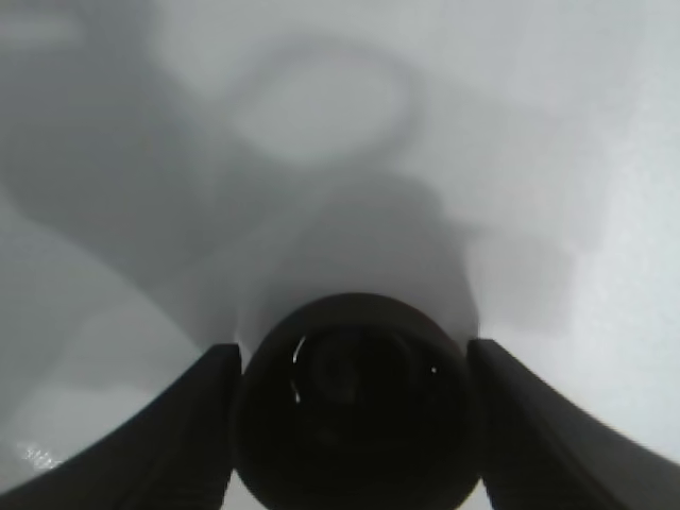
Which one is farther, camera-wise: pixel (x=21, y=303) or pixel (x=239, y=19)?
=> Pixel (x=21, y=303)
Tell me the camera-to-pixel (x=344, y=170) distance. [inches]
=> 5 in
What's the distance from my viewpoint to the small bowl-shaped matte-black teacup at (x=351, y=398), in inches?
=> 5 in
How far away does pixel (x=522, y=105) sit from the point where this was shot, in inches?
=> 5 in
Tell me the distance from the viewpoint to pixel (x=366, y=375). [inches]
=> 5 in
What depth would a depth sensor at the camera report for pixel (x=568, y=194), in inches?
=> 5 in
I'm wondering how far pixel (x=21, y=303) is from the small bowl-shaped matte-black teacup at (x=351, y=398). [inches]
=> 3 in
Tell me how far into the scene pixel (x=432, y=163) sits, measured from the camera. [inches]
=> 5 in
